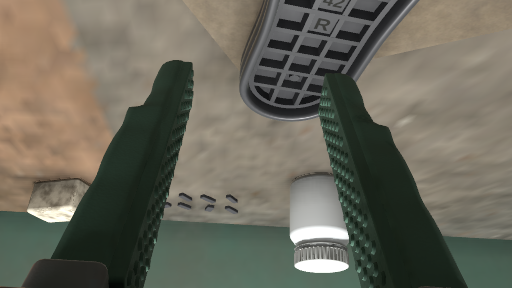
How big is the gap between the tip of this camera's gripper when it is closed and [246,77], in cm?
14.7

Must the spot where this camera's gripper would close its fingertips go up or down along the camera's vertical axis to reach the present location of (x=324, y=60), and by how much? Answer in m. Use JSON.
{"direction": "up", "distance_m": 0.037}

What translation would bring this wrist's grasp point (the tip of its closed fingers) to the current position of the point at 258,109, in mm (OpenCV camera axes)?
(1, -6, 178)

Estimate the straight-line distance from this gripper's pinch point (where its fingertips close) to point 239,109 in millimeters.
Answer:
241

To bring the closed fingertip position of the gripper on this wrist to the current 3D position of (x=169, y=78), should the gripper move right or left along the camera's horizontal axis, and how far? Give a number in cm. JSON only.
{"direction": "left", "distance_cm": 2.9}

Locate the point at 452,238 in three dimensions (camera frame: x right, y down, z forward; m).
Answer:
(0.331, 0.159, 0.745)

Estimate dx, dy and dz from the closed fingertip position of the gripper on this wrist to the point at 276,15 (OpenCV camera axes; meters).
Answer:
(0.012, -0.058, 0.107)

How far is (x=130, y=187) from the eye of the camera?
0.097 m

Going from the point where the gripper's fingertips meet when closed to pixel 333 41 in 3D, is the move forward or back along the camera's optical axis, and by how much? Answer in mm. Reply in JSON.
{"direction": "forward", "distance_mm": 125}

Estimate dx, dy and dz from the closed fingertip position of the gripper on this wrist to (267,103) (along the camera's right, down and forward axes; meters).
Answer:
(0.009, -0.011, 0.186)

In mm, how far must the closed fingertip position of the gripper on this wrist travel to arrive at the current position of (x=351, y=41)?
146

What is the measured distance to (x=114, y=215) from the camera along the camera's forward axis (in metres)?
0.089

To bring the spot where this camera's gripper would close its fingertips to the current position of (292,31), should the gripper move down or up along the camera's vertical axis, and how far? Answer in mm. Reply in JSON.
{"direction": "up", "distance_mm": 51}

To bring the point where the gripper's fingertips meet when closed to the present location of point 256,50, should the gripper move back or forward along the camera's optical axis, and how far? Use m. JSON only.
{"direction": "forward", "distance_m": 0.121}

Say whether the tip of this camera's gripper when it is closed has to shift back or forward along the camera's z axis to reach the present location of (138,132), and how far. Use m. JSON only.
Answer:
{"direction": "back", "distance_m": 0.051}

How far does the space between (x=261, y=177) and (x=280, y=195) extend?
0.200 ft

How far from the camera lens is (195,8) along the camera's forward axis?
0.970 ft

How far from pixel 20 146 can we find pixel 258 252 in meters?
0.388

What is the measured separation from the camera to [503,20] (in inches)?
11.57

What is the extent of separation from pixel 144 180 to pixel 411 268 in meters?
0.059
